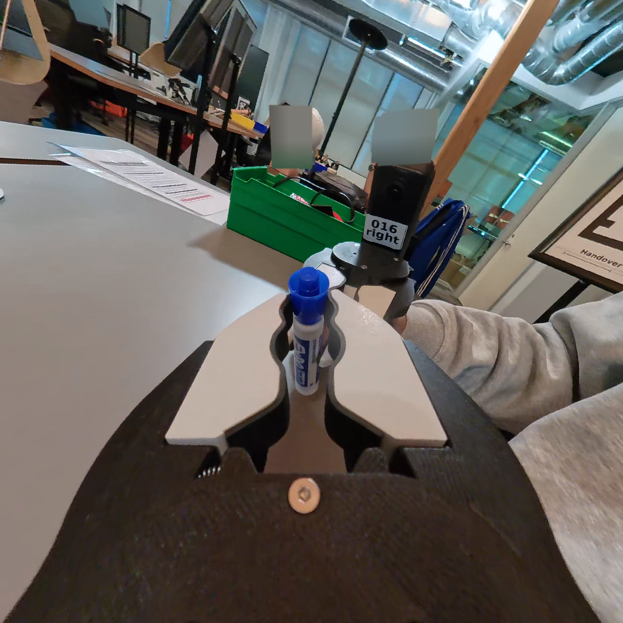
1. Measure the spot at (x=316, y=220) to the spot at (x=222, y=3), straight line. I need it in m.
~0.985 m
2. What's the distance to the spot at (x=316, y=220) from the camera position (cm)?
46.9 cm from the camera.
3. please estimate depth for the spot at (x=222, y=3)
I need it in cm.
87.7 cm.
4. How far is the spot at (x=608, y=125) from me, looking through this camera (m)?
2.705 m or so.
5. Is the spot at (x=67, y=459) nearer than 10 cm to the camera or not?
no
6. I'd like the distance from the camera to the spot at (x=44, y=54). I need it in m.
It's about 0.279 m away.
